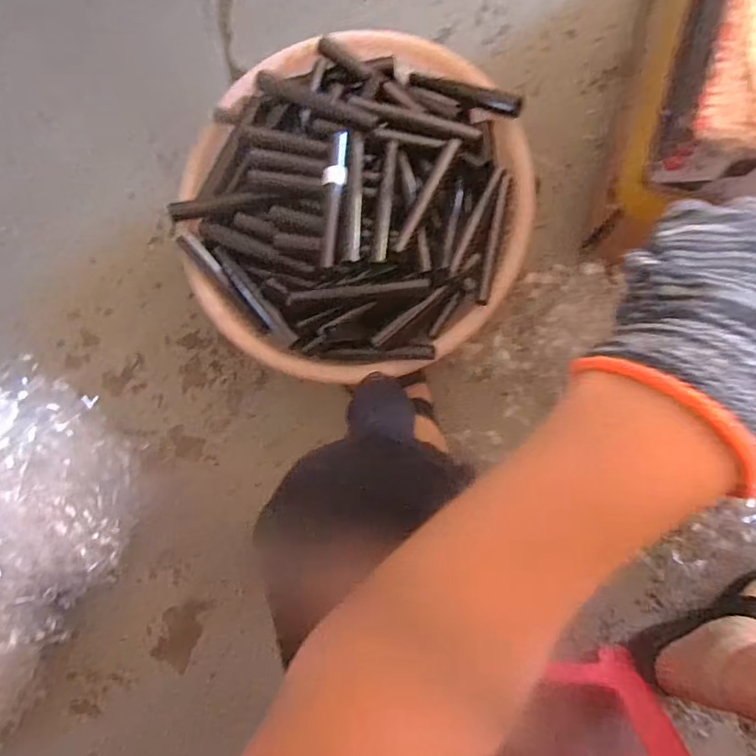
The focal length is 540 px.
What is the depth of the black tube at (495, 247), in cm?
59.5
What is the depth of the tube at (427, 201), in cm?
57.7
